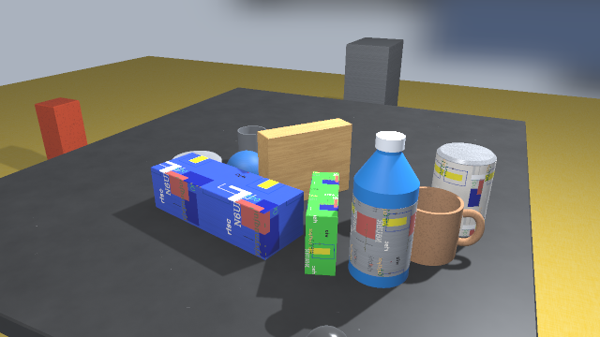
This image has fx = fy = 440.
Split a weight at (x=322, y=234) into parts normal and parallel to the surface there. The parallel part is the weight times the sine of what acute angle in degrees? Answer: 90
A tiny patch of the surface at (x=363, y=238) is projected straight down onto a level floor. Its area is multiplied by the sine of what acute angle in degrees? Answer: 0
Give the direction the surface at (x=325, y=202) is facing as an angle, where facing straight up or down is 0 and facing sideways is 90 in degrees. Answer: 0
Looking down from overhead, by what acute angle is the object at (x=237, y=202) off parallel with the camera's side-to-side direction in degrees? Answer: 38
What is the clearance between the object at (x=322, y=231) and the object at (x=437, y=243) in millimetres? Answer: 77
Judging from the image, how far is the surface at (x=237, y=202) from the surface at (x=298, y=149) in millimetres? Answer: 146
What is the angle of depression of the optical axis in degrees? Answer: 23
